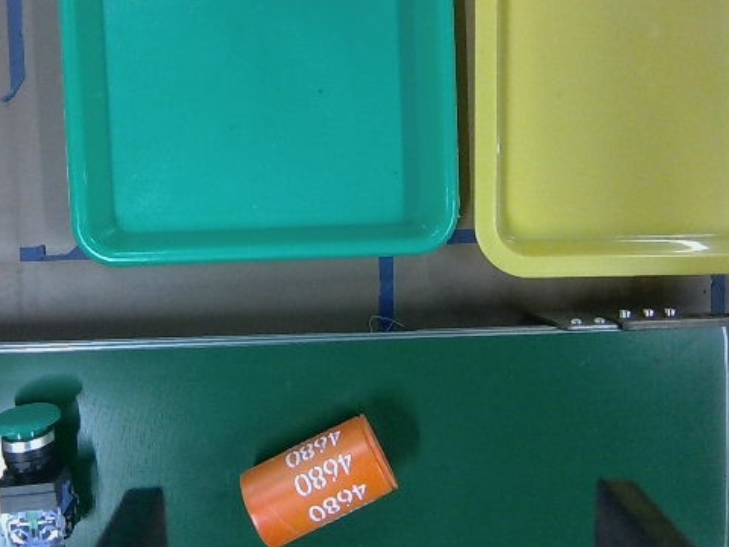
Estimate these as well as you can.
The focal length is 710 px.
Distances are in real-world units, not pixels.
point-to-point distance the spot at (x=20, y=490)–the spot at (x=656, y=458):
14.8 inches.
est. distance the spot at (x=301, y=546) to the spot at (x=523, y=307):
8.5 inches.
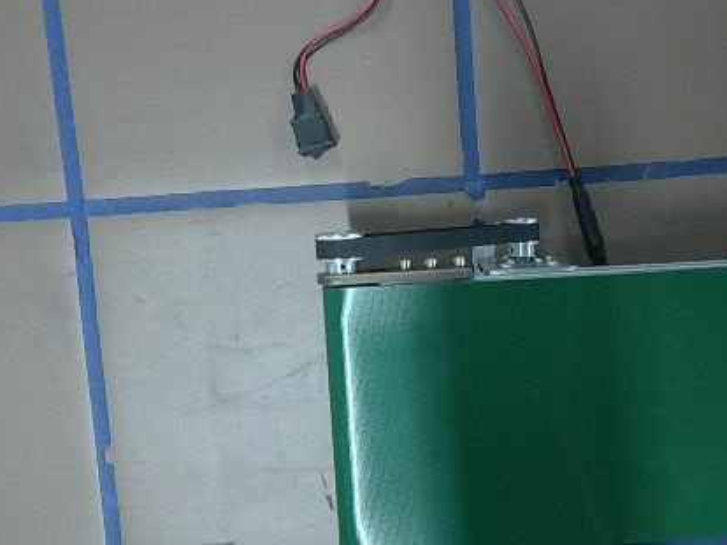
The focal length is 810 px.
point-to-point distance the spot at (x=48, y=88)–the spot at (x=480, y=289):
11.2 inches.
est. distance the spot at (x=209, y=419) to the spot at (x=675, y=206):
12.4 inches.
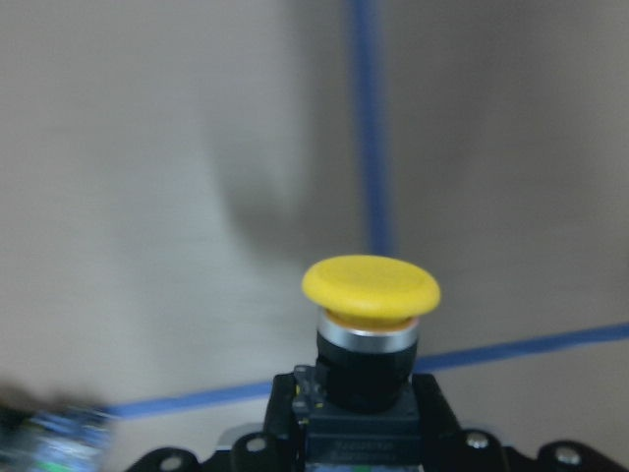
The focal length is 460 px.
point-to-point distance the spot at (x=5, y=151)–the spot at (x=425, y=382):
8.0 inches.
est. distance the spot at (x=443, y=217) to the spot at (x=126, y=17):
6.4 inches.
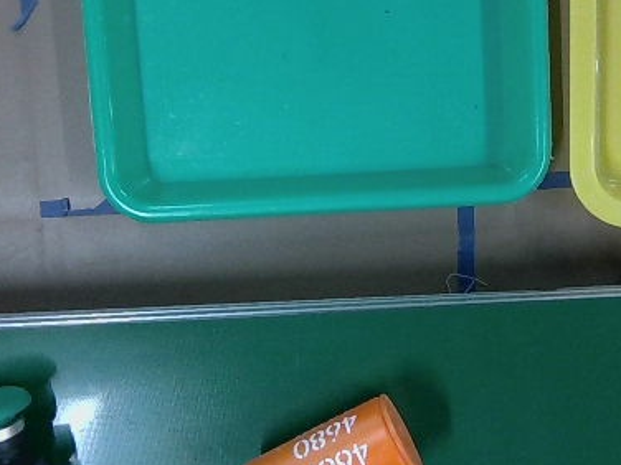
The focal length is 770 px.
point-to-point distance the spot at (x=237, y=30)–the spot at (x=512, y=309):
8.6 inches.
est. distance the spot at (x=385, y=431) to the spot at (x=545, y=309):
4.0 inches.
